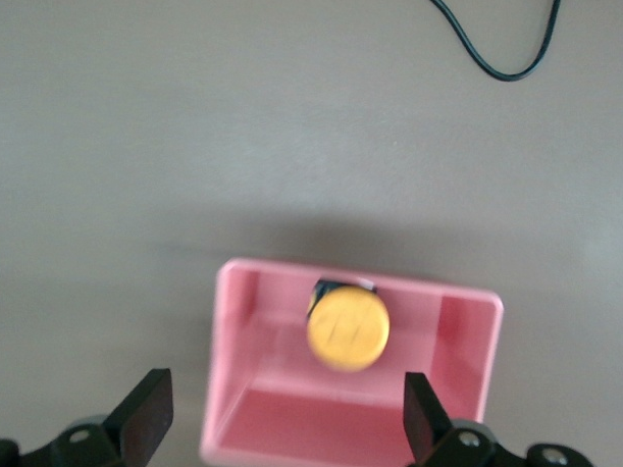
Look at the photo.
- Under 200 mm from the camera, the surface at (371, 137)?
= Nope.
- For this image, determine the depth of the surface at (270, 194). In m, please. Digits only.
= 0.272
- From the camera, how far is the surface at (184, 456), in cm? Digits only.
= 29.1
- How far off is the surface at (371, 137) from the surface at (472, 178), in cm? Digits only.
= 7.4
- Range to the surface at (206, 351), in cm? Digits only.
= 28.3
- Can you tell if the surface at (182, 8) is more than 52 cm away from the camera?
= Nope.
